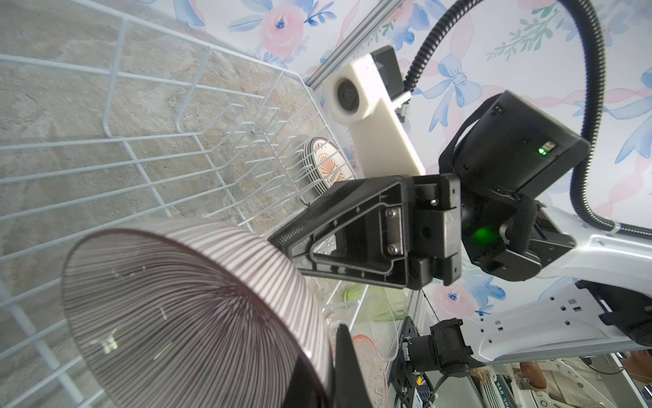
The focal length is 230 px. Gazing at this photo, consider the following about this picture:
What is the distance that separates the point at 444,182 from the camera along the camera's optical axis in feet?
0.442

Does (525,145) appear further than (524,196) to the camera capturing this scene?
No

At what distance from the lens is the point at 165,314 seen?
0.384 feet

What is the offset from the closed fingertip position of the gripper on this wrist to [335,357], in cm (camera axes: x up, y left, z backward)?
(0.4, -0.6, 1.8)

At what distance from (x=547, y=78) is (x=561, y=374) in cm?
127.1

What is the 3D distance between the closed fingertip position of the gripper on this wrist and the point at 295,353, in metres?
0.027

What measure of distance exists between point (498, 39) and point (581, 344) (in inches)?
25.88

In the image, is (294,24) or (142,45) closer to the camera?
(142,45)

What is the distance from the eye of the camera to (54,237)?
184 millimetres

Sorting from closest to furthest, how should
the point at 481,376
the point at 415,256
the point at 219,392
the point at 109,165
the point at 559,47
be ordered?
the point at 219,392
the point at 415,256
the point at 109,165
the point at 559,47
the point at 481,376

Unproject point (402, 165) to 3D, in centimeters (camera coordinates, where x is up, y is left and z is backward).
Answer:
(2.9, -5.8, -16.2)

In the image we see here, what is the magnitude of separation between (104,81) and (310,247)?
1.066 ft

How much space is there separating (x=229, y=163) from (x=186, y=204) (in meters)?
0.090

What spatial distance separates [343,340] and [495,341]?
18.06 inches

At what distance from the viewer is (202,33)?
1.509 ft

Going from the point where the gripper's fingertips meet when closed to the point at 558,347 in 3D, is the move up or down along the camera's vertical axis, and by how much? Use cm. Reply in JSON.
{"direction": "down", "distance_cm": 21.2}

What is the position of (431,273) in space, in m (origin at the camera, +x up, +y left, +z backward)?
(-0.039, -0.070, -0.146)

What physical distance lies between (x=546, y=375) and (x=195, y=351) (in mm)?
1658

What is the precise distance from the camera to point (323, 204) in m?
0.152

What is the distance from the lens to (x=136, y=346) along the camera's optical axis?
11.2 centimetres

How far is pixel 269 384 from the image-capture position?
11.5cm

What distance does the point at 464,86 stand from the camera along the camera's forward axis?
0.628 m

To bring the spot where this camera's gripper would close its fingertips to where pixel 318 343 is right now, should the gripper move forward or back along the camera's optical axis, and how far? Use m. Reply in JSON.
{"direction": "back", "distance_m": 0.024}

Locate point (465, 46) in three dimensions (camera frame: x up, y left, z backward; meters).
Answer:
(0.408, -0.386, -0.612)

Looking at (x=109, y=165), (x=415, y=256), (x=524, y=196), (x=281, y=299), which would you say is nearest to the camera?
(x=281, y=299)

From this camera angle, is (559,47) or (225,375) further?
(559,47)

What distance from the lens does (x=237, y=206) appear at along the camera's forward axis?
0.327 metres
